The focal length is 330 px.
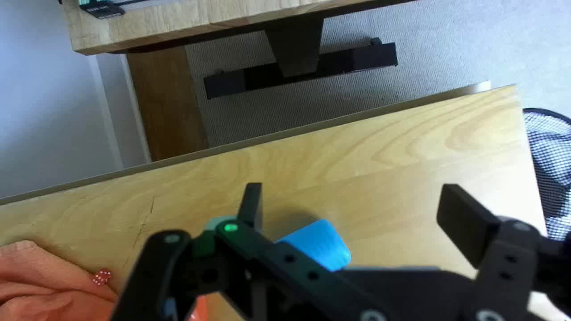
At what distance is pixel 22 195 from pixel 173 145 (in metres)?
0.758

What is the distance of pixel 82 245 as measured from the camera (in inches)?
17.01

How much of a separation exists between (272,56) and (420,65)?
0.514 metres

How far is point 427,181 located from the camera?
39.7 cm

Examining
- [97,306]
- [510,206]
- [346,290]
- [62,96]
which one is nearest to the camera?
[346,290]

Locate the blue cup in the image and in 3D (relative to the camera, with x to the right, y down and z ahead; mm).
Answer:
(319,245), at (33, 90, 351)

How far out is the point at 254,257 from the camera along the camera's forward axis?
9.2 centimetres

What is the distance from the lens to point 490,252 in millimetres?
95

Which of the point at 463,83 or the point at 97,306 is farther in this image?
the point at 463,83

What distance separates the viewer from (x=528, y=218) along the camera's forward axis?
392 millimetres

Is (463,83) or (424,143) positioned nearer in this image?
(424,143)

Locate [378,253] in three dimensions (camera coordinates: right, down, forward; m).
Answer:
(0.113, 0.114, 0.407)

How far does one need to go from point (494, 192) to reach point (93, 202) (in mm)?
503

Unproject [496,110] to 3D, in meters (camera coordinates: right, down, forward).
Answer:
(0.245, -0.060, 0.385)

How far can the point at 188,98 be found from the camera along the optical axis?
1.206 m

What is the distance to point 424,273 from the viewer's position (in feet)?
0.315

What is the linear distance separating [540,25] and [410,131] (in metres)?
1.064

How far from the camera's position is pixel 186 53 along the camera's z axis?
1.190 meters
